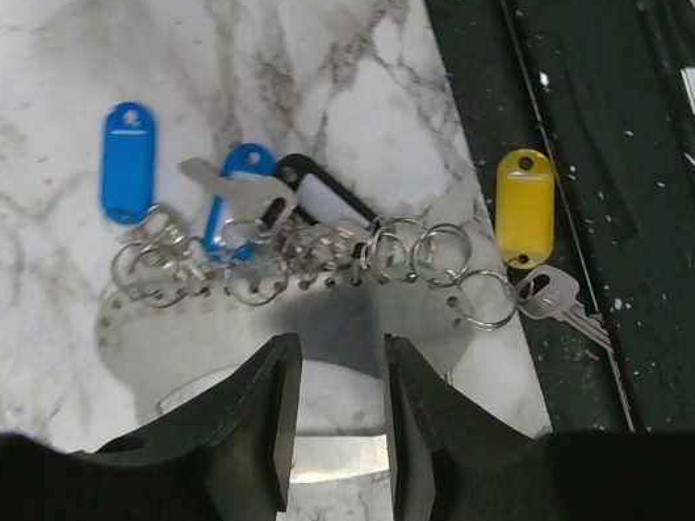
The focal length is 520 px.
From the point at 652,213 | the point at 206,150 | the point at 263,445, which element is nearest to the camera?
the point at 263,445

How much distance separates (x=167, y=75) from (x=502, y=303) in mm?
159

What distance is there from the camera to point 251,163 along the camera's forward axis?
0.204 m

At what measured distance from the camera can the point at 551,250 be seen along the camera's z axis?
192 mm

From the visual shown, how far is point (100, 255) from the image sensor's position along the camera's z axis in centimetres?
21.4

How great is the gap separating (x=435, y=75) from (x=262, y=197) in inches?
3.15

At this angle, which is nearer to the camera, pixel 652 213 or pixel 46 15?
pixel 652 213

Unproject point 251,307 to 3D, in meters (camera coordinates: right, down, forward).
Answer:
(-0.038, 0.019, 0.206)

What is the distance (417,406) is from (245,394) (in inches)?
1.31

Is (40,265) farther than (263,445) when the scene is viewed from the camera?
Yes

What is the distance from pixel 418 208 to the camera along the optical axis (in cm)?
19.7

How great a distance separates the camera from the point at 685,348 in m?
0.185

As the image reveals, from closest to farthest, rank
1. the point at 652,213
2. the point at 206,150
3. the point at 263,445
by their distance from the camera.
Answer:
the point at 263,445, the point at 652,213, the point at 206,150

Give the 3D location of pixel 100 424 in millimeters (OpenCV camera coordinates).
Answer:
(-104, 69, 216)

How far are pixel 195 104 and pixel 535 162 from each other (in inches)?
5.29

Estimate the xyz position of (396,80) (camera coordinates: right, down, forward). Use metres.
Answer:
(0.018, -0.068, 0.197)

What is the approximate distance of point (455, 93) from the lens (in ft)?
0.660

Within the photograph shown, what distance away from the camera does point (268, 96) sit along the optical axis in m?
0.204

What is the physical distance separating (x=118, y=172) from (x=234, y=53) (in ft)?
0.216

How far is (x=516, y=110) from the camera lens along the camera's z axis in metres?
0.196

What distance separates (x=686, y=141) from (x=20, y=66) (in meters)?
0.263

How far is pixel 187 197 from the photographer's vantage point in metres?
0.209
